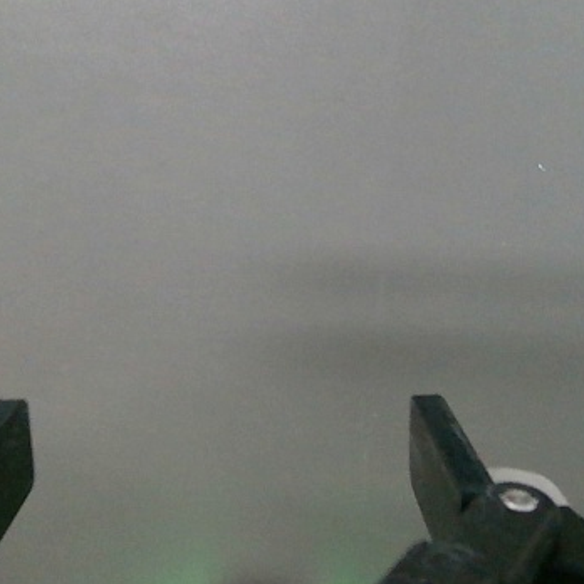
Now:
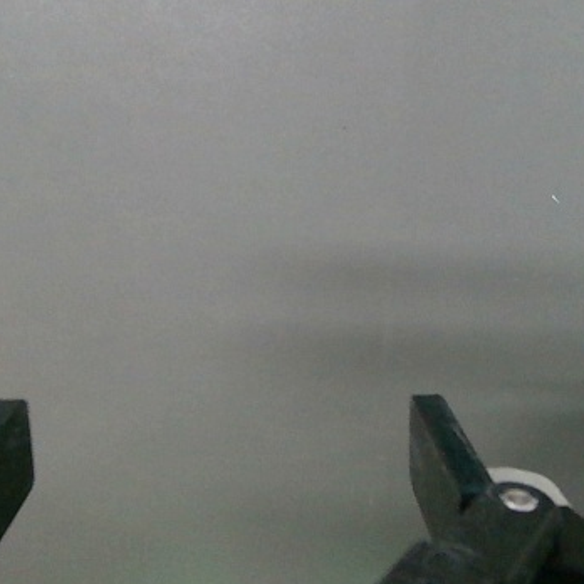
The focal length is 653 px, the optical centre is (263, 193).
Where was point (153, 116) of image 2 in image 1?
[160, 86]
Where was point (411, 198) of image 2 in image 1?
[405, 166]
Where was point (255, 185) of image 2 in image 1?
[257, 152]
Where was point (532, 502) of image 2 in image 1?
on the gripper
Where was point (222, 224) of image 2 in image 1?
[225, 189]
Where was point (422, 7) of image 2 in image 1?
out of view
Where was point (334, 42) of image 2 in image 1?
[333, 17]
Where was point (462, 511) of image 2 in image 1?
on the gripper
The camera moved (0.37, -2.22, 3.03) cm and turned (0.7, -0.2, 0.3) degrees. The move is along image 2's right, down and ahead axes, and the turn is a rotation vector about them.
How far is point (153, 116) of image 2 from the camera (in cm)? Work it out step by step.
In image 1: (160, 86)
Lens distortion: small
With the camera's turn undone = (160, 86) rotated by (-0.7, 0.2, -0.3) degrees = (162, 95)
Disparity in y = 95 - 116 = -21 px
Pixels from centre = 95 - 193 = -98 px
Depth = (focal length * move down - pixels from centre * move ahead) / disparity = (653 * (-2.22) - (-98) * 3.03) / (-21) = (-1449.66 - (-296.94)) / (-21) = -1152.72 / (-21) = 54.9 cm
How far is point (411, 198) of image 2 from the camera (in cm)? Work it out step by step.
In image 1: (405, 166)
Lens distortion: small
With the camera's turn undone = (405, 166) rotated by (-0.7, 0.2, -0.3) degrees = (407, 173)
Disparity in y = 173 - 198 = -25 px
Pixels from centre = 173 - 193 = -20 px
Depth = (focal length * move down - pixels from centre * move ahead) / disparity = (653 * (-2.22) - (-20) * 3.03) / (-25) = (-1449.66 - (-60.6)) / (-25) = -1389.06 / (-25) = 55.6 cm
